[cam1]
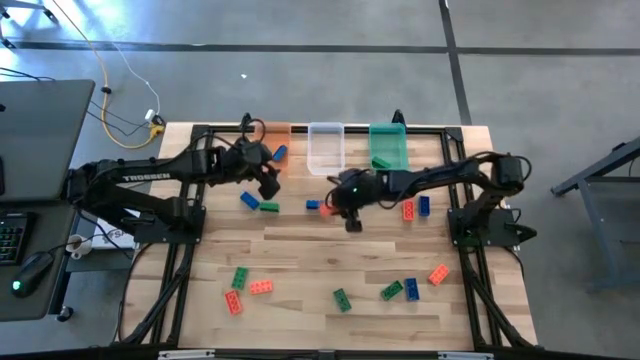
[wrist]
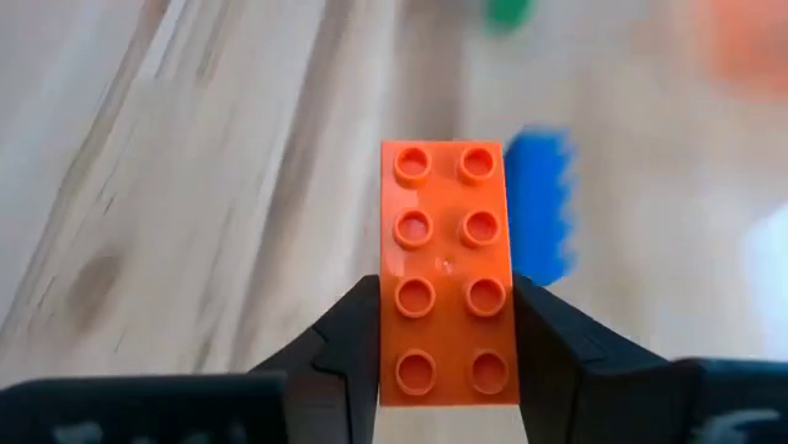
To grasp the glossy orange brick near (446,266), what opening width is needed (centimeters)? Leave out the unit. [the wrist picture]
3.0
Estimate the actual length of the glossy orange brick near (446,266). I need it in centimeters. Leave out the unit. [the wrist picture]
6.0
